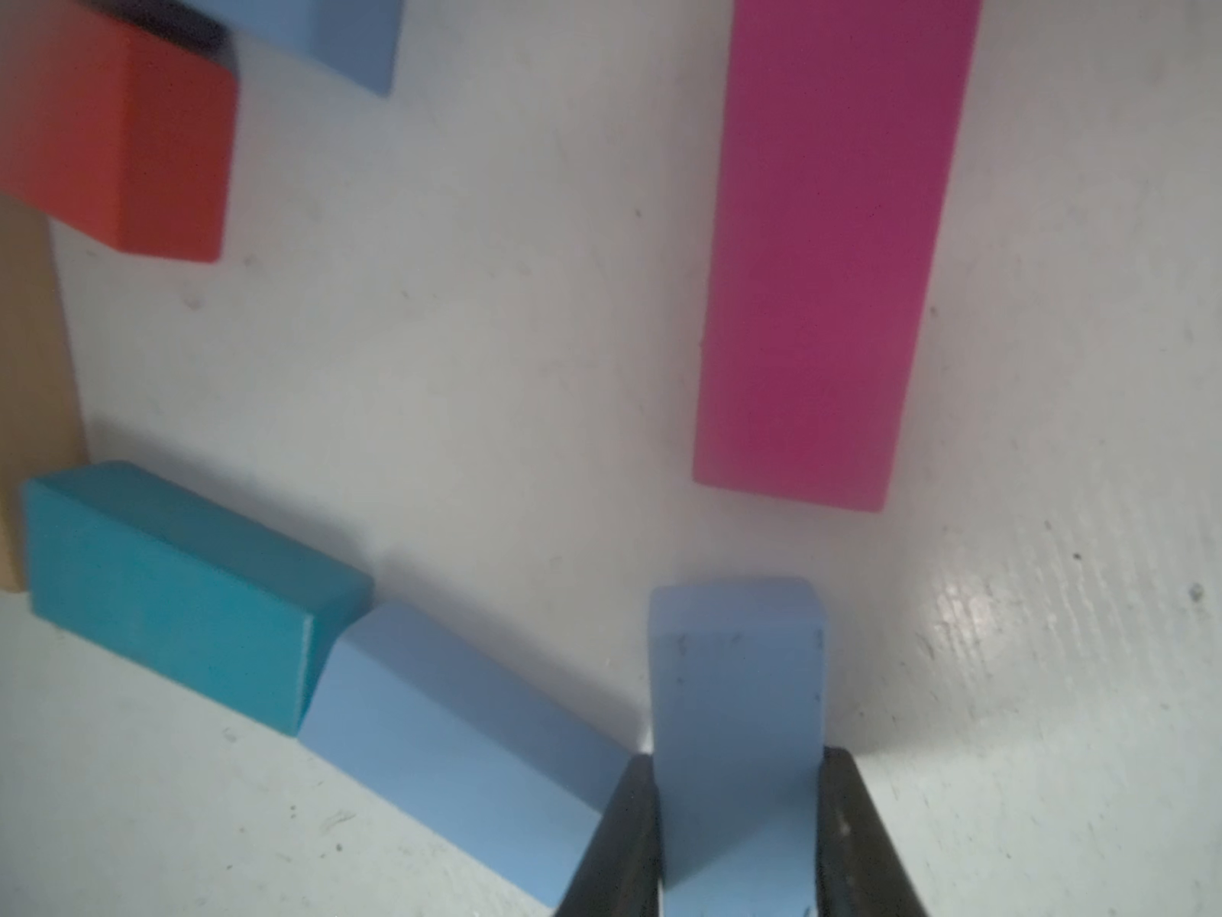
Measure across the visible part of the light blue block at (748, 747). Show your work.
True span ≈ 2.5 cm
Edge pixels: (654, 747), (822, 747)
Apparent span = 822 - 654 = 168 px
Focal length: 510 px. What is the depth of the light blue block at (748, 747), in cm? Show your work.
Distance from the camera = focal length * true span / apparent span = 510 * 2.5 / 168 = 7.6 cm
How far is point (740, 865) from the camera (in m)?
0.080
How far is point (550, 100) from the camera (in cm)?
7.6
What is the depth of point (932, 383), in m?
0.078
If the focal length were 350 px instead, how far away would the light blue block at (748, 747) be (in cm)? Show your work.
Distance from the camera = focal length * true span / apparent span = 350 * 2.5 / 168 = 5.2 cm
